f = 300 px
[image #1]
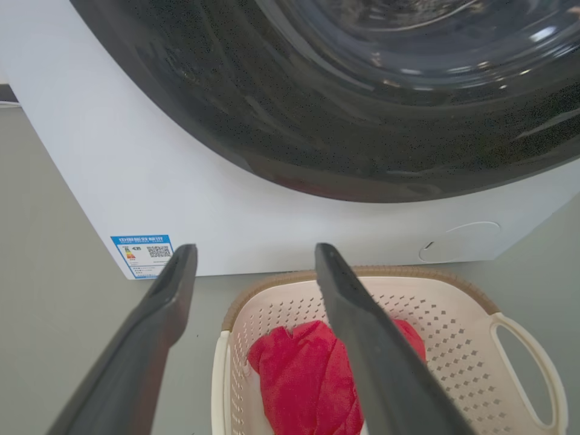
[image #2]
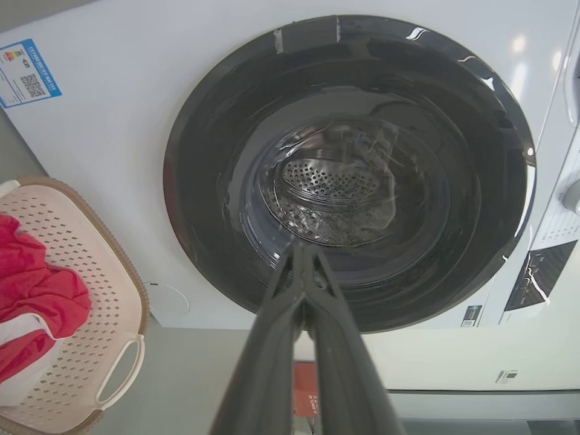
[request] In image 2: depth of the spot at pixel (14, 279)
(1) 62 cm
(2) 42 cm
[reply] (2) 42 cm
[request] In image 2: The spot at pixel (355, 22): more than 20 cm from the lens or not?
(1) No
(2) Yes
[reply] (2) Yes
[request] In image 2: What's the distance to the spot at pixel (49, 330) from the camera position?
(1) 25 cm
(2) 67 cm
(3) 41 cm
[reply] (3) 41 cm
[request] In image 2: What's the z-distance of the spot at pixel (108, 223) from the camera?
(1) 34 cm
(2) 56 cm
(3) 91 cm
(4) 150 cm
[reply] (2) 56 cm
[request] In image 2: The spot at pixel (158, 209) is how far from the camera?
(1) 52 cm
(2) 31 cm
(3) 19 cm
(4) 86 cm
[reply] (1) 52 cm
